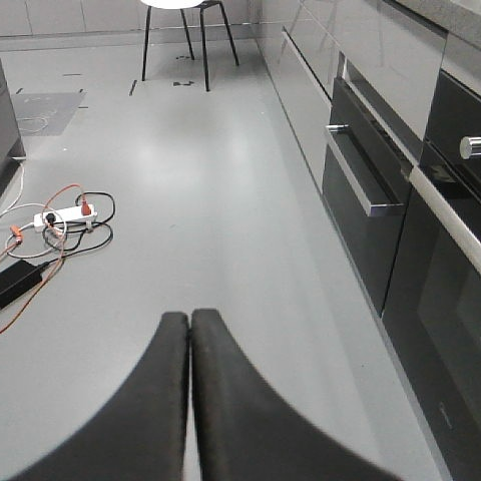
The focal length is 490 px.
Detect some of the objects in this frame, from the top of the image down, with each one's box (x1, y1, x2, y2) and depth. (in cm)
- black oven: [323, 78, 411, 314]; 115.2 cm
- black cable: [42, 191, 116, 259]; 175.7 cm
- white power strip: [33, 203, 97, 232]; 178.5 cm

